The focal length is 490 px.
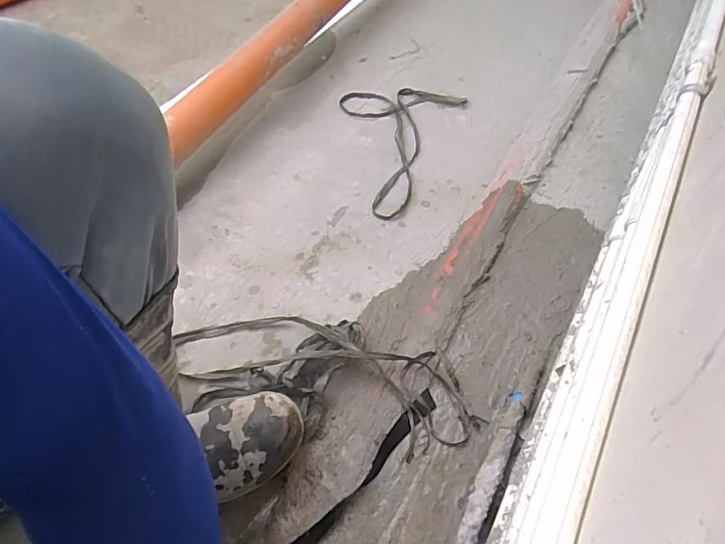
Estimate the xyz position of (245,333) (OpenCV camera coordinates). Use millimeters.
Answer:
(-176, 93, 735)

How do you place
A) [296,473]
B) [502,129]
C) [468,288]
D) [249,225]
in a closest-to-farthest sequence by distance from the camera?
1. [296,473]
2. [468,288]
3. [249,225]
4. [502,129]

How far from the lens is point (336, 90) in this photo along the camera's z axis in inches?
43.87

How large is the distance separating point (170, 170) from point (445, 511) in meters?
0.483

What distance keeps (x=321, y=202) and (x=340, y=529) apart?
0.549m

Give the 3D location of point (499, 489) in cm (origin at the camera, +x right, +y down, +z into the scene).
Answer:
(15.4, 24.5, 55.1)

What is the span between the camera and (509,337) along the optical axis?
70.7 cm

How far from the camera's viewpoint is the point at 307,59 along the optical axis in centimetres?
120.2

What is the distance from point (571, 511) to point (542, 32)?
1302 mm

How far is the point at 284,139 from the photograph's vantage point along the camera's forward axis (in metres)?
1.022

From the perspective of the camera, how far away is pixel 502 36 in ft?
4.264

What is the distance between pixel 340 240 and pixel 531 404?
406mm

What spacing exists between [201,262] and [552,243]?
593 mm

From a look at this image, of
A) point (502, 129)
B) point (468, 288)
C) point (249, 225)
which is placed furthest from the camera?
point (502, 129)

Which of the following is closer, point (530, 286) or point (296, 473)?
point (296, 473)

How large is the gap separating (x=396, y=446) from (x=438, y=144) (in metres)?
0.637

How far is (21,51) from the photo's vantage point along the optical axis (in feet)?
0.919

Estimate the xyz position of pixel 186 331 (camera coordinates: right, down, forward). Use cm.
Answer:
(-26.4, 9.0, 73.3)

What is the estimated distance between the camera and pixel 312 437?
0.638 m

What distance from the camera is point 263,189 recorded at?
938mm

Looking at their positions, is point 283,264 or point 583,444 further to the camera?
point 283,264

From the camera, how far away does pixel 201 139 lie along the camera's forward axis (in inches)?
37.98

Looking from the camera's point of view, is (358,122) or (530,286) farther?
(358,122)
